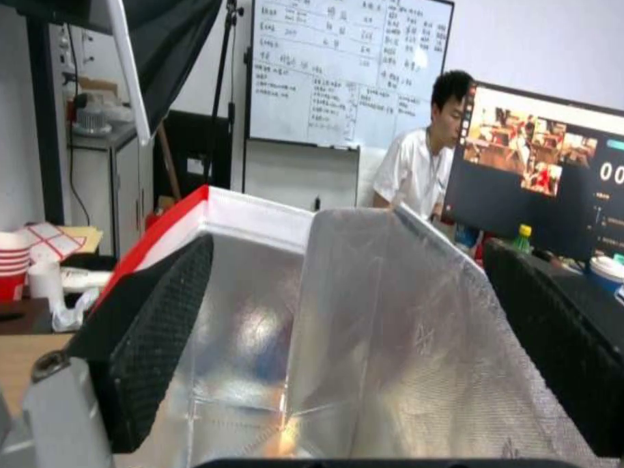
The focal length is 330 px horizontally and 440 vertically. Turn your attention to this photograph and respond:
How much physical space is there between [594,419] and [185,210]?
0.281 metres

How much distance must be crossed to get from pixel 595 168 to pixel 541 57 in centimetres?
223.0

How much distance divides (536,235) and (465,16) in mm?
1950

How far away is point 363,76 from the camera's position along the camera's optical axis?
7.778ft

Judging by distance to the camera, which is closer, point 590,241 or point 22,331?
point 22,331

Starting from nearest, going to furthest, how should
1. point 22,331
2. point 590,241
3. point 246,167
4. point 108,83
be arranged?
point 22,331
point 590,241
point 108,83
point 246,167

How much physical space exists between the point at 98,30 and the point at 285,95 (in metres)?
1.309

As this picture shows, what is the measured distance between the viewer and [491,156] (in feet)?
3.499

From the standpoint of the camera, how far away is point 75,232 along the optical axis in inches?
42.64

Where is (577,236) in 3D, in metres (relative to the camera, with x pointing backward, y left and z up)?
(-1.004, -0.828, -0.005)

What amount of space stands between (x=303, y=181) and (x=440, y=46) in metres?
1.285

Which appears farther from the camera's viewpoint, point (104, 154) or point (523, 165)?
point (104, 154)

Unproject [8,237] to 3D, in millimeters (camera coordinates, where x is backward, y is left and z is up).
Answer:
(-876, 791, -7)

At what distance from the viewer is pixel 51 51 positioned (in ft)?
3.345

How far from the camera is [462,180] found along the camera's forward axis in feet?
3.606

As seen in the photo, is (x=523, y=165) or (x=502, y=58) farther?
(x=502, y=58)

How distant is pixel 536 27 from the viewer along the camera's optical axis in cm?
261.3

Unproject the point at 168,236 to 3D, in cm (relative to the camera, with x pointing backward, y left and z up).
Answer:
(-26.4, 11.3, -0.1)

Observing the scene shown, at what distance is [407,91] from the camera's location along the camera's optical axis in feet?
8.102

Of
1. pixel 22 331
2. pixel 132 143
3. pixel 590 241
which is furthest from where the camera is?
pixel 132 143

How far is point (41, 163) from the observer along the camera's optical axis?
3.488 ft

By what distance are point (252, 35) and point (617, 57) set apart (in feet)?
10.399

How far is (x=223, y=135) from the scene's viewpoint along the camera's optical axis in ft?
7.979
